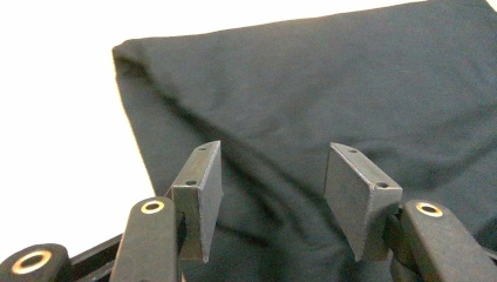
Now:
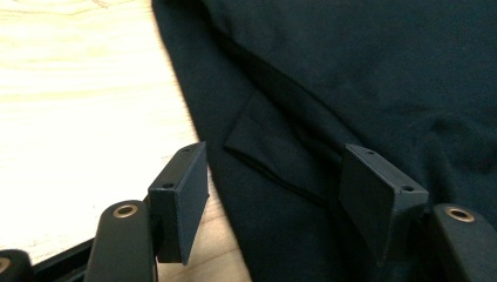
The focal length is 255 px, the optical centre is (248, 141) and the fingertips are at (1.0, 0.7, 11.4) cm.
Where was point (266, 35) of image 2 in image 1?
[209, 94]
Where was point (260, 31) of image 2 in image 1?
[204, 90]
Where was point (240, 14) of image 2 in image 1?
[185, 78]
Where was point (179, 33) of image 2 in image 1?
[136, 101]
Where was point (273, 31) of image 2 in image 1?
[216, 88]
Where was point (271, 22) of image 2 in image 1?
[214, 80]
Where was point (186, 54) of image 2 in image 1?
[143, 120]
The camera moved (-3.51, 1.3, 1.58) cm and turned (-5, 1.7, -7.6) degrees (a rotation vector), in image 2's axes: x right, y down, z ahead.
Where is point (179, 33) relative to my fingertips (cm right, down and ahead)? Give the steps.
Match in image 1: (136, 101)
Lens distortion: small
Corrected for the turn = (136, 101) rotated by (5, -1.7, 7.6) degrees = (132, 62)
Parallax in x = 132 - 179 = -47 px
Pixels from centre = 132 - 248 = -116 px
Depth = (focal length * move right - pixels from centre * move ahead) / parallax = (255 * (-3.51) - (-116) * 1.58) / (-47) = (-895.05 - (-183.28)) / (-47) = -711.77 / (-47) = 15.1 cm
Right of the camera = (x - centre x) * depth / focal length = (179 - 248) * 15.1 / 255 = -4.1 cm
Down from the camera = (y - centre y) * depth / focal length = (33 - 141) * 15.1 / 255 = -6.4 cm
From the fingertips = (right, down, depth) - fingertips = (-4.1, -6.4, 15.1) - (1.0, 0.7, 11.4) = (-5.1, -7.1, 3.7) cm
Would closing now pinch that exact spot? no
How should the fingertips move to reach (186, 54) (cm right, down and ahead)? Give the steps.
Match in image 1: (143, 120)
Lens distortion: small
Corrected for the turn = (143, 120) rotated by (5, -1.7, 7.6) degrees = (138, 82)
Parallax in x = 138 - 186 = -48 px
Pixels from centre = 138 - 248 = -110 px
Depth = (focal length * move right - pixels from centre * move ahead) / parallax = (255 * (-3.51) - (-110) * 1.58) / (-48) = (-895.05 - (-173.8)) / (-48) = -721.25 / (-48) = 15.0 cm
Right of the camera = (x - centre x) * depth / focal length = (186 - 248) * 15.0 / 255 = -3.6 cm
Down from the camera = (y - centre y) * depth / focal length = (54 - 141) * 15.0 / 255 = -5.1 cm
From the fingertips = (right, down, depth) - fingertips = (-3.6, -5.1, 15.0) - (1.0, 0.7, 11.4) = (-4.6, -5.8, 3.6) cm
Would closing now pinch that exact spot? no
